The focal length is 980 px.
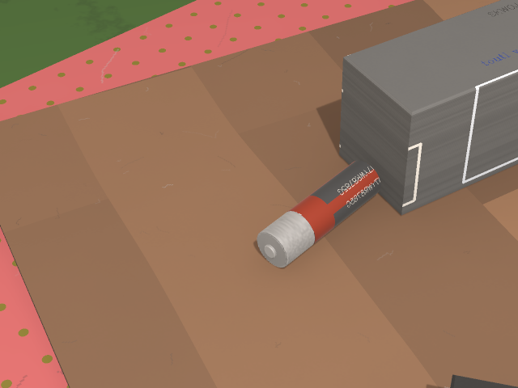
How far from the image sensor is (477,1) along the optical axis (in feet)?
1.494

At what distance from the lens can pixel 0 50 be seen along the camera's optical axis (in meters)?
1.531

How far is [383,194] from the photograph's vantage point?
13.92 inches

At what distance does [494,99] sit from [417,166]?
0.035 metres

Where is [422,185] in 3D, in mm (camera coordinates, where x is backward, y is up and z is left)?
(-343, 3, -58)

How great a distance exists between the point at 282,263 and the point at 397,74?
0.076 metres

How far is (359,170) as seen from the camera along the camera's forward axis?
0.346m

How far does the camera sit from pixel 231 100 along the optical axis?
0.402 metres

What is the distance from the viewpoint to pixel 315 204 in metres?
0.333

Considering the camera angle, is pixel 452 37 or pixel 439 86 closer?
pixel 439 86

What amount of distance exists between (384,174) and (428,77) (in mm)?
39

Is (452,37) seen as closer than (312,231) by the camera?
No

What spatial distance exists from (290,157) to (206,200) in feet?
0.129

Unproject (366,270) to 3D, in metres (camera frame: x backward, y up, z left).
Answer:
(-0.329, -0.026, -0.036)

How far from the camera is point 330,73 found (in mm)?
415

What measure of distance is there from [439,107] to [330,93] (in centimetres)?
8.8

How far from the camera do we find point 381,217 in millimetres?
348

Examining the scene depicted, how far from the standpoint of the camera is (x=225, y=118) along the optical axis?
39.3 cm

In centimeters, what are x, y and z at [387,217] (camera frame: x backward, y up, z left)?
(-34.8, -0.8, -4.6)

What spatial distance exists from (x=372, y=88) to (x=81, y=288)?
0.119 metres
